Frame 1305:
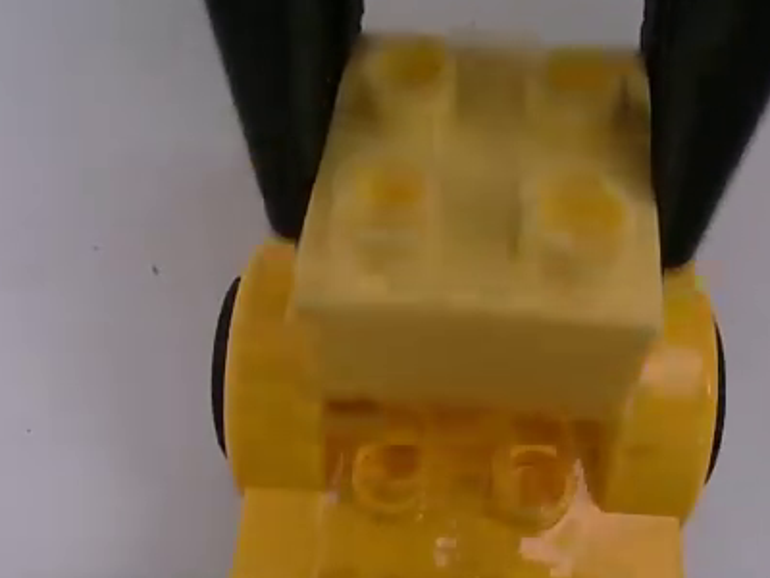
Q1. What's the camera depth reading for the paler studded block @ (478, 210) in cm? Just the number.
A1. 7.1

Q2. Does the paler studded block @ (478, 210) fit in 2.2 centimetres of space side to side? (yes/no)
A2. no

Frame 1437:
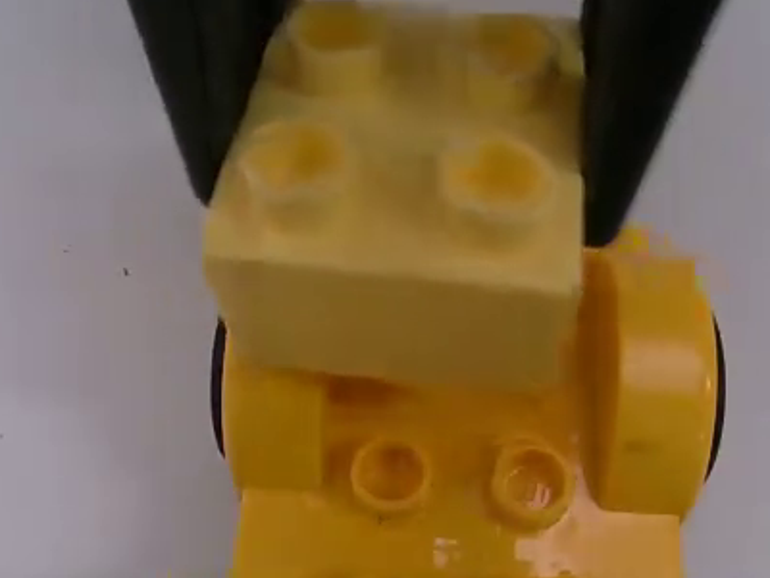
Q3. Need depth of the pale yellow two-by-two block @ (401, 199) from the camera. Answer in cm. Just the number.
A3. 6.7

